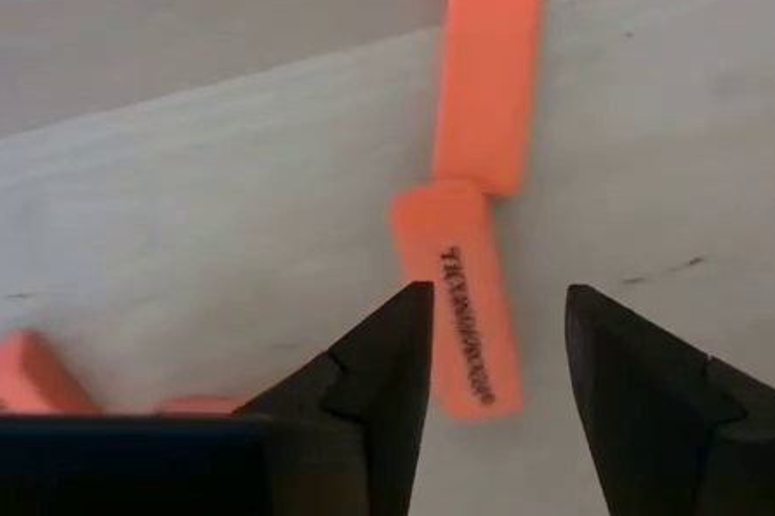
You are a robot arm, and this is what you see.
The up/down offset of the orange rectangular eraser printed TICONDEROGA at 442,212 from the tool axis, in the gripper's own frame, is 12mm up.
In the gripper's forward direction, the gap from the tips to the orange rectangular eraser printed TICONDEROGA at 442,212 measures 20mm.
To bring the tool in line with the orange rectangular eraser printed TICONDEROGA at 442,212, nudge it left.
